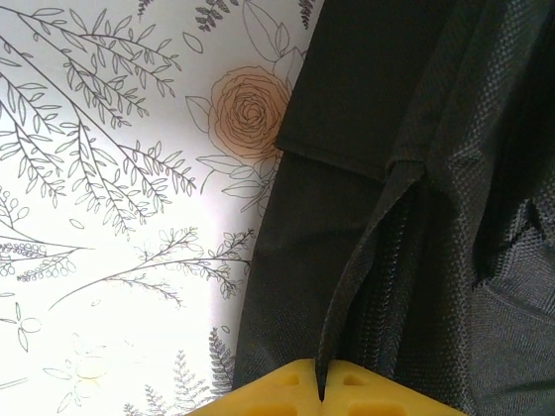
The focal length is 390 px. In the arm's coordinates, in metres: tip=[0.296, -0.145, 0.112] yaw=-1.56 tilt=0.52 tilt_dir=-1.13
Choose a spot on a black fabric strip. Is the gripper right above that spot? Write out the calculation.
Black fabric strip: pixel (363, 273)
Spot straight below the gripper: (220, 268)
Gap right in the picture ≈ 0.011 m
Gap up in the picture ≈ 0.025 m
Picture right, in the arm's axes = (cos(yaw), sin(yaw)) = (cos(-1.56), sin(-1.56)) = (0.011, -1.000)
Picture up, in the arm's axes = (-sin(yaw), cos(yaw)) = (1.000, 0.011)
Move = gap right × picture right + gap up × picture up = 0.011 × (0.011, -1.000) + 0.025 × (1.000, 0.011) = (0.025, -0.011) m
New position = tip + move = (0.296, -0.145) + (0.025, -0.011) = (0.321, -0.156) m
Length of the move = √(0.025² + (-0.011)²) = 0.027 m
Lined up (within 0.02 m)? 0.027 ≥ 0.02, so no
